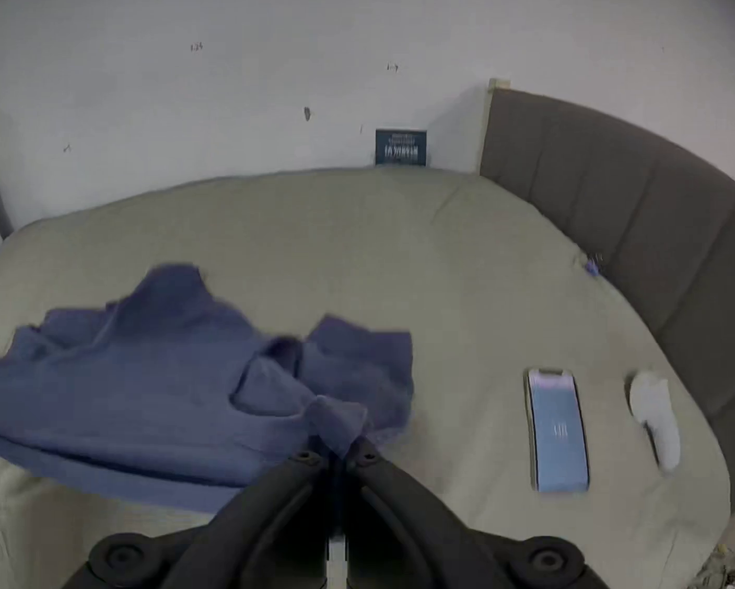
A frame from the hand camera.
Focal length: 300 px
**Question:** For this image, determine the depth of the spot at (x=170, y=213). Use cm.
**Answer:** The depth is 65.0 cm.

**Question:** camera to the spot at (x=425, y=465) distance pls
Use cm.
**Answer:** It's roughly 23.6 cm from the lens.

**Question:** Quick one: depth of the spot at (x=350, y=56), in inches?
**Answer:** That's 28.5 in.

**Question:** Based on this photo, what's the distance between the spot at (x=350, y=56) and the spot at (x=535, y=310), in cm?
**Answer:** About 86.9 cm, straight-line.

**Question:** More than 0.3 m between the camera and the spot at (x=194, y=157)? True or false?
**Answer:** true

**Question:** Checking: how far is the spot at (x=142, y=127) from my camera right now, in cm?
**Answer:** The camera is 71.7 cm from the spot at (x=142, y=127).

